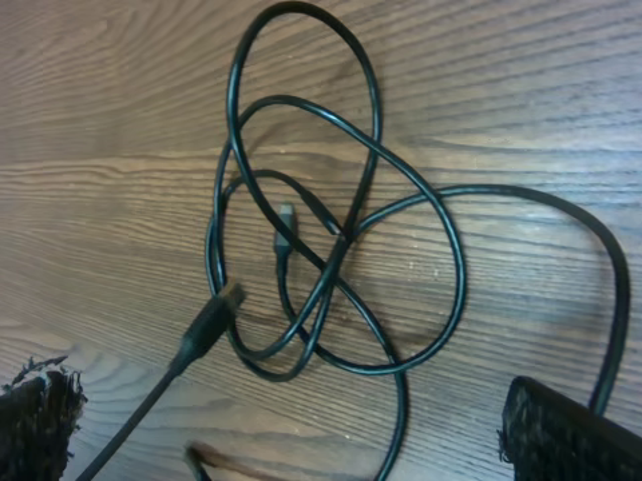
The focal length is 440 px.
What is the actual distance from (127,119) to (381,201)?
232mm

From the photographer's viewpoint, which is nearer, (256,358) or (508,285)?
(508,285)

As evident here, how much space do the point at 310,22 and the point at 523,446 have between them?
0.811 feet

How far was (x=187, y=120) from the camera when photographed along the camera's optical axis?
1.011 ft

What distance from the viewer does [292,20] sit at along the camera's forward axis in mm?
266

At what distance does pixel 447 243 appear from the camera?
8.46 inches

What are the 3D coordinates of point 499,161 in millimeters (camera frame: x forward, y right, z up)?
(205, 82, 37)

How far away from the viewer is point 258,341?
0.268 metres

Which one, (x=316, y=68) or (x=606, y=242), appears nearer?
(x=606, y=242)

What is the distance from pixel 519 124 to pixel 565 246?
5.8 centimetres

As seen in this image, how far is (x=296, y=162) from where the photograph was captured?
26.0cm

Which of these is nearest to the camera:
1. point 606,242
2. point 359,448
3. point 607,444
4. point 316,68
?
point 607,444

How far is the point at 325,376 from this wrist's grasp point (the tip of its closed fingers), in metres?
0.156

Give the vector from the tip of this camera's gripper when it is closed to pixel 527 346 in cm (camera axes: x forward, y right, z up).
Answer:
(10.1, 9.6, -1.2)

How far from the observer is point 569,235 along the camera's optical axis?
190 mm

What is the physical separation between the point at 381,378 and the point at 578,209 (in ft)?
0.399

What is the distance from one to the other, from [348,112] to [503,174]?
0.090 meters

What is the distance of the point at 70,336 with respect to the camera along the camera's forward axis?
37.3 cm

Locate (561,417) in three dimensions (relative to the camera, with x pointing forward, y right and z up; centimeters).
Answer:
(7.7, 4.1, -3.1)

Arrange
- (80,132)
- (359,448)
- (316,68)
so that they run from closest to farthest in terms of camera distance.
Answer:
1. (359,448)
2. (316,68)
3. (80,132)

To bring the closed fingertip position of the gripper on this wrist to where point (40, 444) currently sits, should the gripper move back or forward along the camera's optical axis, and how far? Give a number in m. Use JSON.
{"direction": "back", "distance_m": 0.018}

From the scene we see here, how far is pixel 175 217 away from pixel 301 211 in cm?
10.8

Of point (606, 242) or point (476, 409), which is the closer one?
point (606, 242)

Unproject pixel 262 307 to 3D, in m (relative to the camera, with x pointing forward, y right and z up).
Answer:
(0.268, -0.036, -0.042)

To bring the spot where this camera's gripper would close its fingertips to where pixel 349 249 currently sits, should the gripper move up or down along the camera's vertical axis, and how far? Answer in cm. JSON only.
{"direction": "up", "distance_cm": 3.0}

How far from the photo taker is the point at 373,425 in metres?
0.229

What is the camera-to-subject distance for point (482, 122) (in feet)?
0.686
